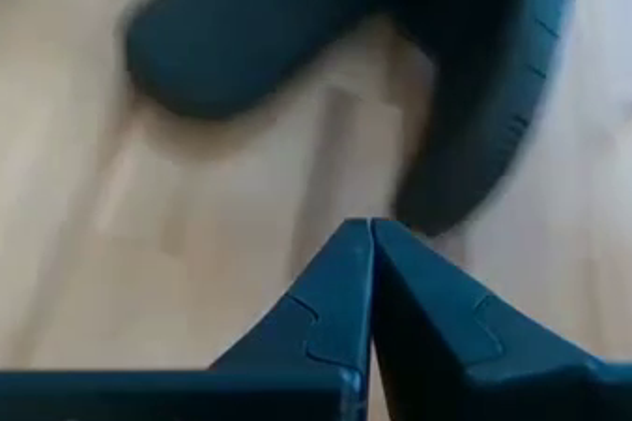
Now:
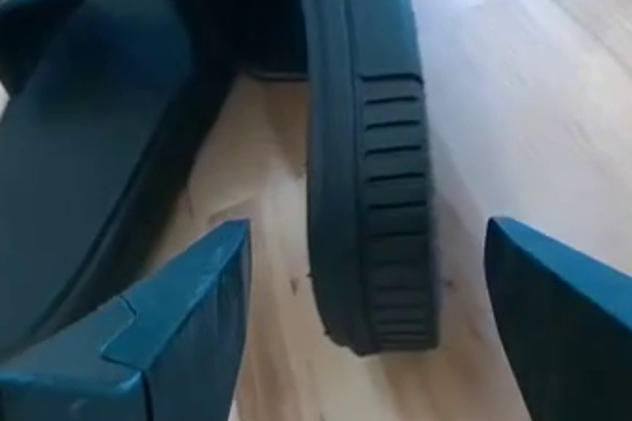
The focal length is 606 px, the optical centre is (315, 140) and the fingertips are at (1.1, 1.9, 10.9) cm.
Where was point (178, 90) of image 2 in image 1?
[354, 5]
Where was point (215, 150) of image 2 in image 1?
[345, 46]
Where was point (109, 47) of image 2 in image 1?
out of view
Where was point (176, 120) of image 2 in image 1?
[339, 22]
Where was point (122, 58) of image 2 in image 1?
out of view
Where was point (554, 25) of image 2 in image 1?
[570, 130]
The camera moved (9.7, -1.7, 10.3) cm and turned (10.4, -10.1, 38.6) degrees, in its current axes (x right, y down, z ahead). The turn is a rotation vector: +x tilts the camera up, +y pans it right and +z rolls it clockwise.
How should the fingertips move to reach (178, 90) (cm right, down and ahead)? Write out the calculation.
Same point in image 1: (354, 5)
Lens distortion: small
With the camera's turn undone = (354, 5) rotated by (-10.4, 10.1, -38.6) degrees = (396, 79)
Disparity in x = 396 - 178 = 218 px
Pixels from centre = 396 - 315 = 81 px
Depth = (focal length * move right - pixels from centre * move ahead) / disparity = (606 * 9.7 - 81 * 10.3) / 218 = (5878.2 - 834.3) / 218 = 5043.9 / 218 = 23.1 cm
Right of the camera = (x - centre x) * depth / focal length = (178 - 315) * 23.1 / 606 = -5.2 cm
Down from the camera = (y - centre y) * depth / focal length = (90 - 140) * 23.1 / 606 = -1.9 cm
From the fingertips = (right, down, depth) - fingertips = (-5.2, -1.9, 23.1) - (1.1, 1.9, 10.9) = (-6.3, -3.8, 12.2) cm
Between the fingers? no
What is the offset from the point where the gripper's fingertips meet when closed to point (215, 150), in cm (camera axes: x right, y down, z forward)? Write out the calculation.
Same point in image 1: (345, 46)
Lens distortion: small
With the camera's turn undone = (345, 46) rotated by (-10.4, 10.1, -38.6) degrees = (415, 115)
Disparity in x = 415 - 215 = 200 px
Pixels from centre = 415 - 315 = 100 px
Depth = (focal length * move right - pixels from centre * move ahead) / disparity = (606 * 9.7 - 100 * 10.3) / 200 = (5878.2 - 1030) / 200 = 4848.2 / 200 = 24.2 cm
Right of the camera = (x - centre x) * depth / focal length = (215 - 315) * 24.2 / 606 = -4.0 cm
Down from the camera = (y - centre y) * depth / focal length = (150 - 140) * 24.2 / 606 = 0.4 cm
From the fingertips = (right, down, depth) - fingertips = (-4.0, 0.4, 24.2) - (1.1, 1.9, 10.9) = (-5.1, -1.5, 13.3) cm
Between the fingers? no
